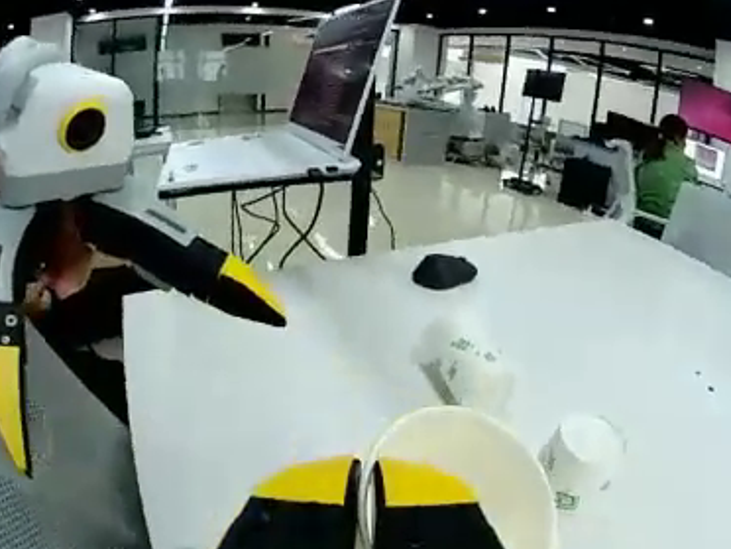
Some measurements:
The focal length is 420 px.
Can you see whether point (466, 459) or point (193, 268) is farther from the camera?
point (193, 268)
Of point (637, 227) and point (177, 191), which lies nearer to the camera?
point (177, 191)
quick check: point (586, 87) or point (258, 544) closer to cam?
point (258, 544)
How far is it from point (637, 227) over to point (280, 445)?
223.1 cm
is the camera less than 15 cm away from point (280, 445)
no
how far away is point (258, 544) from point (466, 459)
9.1 cm
